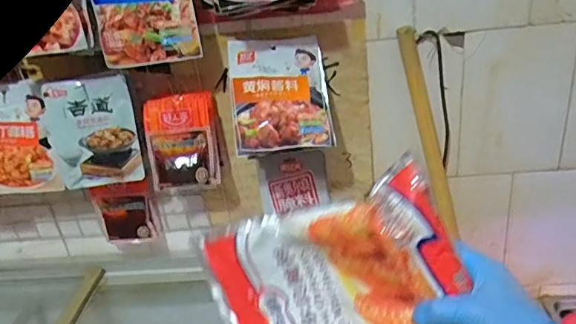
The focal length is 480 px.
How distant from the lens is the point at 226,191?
1025 mm

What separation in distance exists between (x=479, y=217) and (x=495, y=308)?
2.449 feet

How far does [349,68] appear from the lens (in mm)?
892

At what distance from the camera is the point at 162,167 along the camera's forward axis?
2.943 feet

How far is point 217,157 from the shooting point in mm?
930

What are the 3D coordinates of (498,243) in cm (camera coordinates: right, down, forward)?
(50.9, 19.7, 117.0)

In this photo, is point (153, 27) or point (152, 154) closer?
point (153, 27)

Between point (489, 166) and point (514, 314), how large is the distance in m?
0.612

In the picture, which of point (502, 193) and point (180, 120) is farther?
point (502, 193)

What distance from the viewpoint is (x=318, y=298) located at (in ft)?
1.572

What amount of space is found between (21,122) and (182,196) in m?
0.337

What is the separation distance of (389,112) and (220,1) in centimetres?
40.1

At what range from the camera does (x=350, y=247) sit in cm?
44.6

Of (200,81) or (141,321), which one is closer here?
(200,81)

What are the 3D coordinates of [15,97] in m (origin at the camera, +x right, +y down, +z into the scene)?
(-0.503, -0.118, 0.893)

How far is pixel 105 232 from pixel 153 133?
11.76 inches

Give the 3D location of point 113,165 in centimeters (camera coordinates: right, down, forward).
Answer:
(-32.5, 0.6, 90.0)

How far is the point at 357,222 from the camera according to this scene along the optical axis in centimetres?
43.2

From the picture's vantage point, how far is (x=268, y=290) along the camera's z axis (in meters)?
0.505

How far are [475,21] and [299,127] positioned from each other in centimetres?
52.7

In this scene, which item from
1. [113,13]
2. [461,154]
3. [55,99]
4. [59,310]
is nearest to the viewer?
[113,13]

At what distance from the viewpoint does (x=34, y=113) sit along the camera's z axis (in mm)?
894

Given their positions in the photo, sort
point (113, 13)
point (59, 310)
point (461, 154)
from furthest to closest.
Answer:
point (59, 310)
point (461, 154)
point (113, 13)
